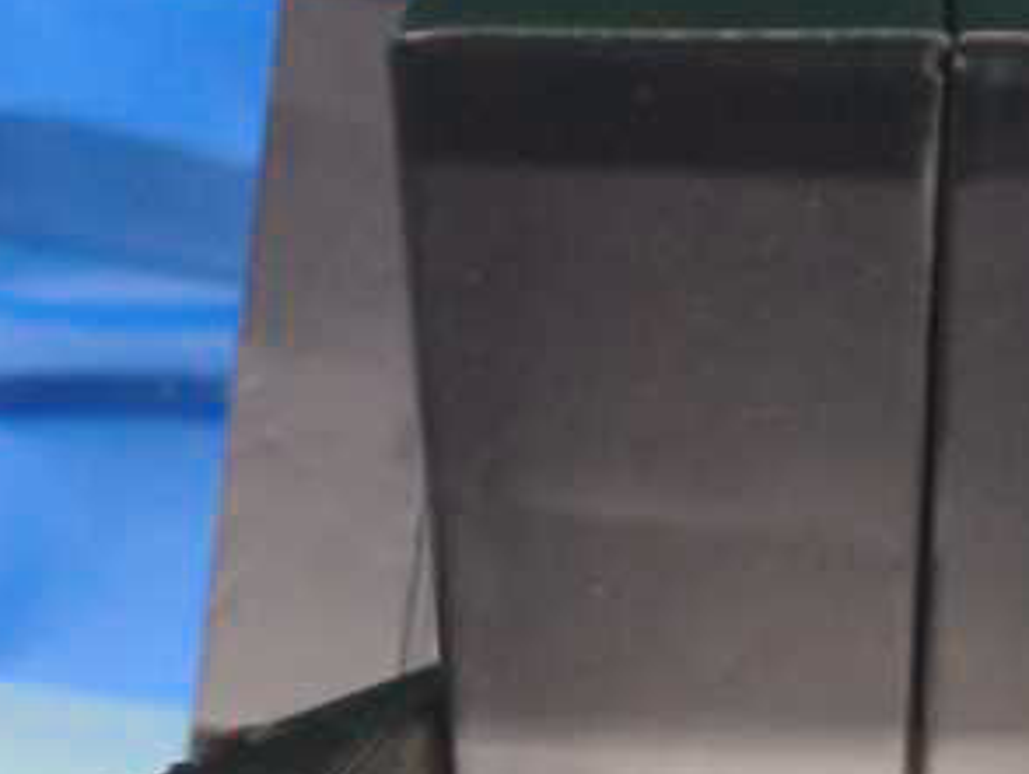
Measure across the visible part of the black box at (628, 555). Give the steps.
Real size ≈ 2.8 cm
Edge pixels: (439, 555), (915, 555)
Size in the image = 915 - 439 = 476 px
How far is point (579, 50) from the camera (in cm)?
11.4
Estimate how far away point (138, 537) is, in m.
0.46
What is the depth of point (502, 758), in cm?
14.2
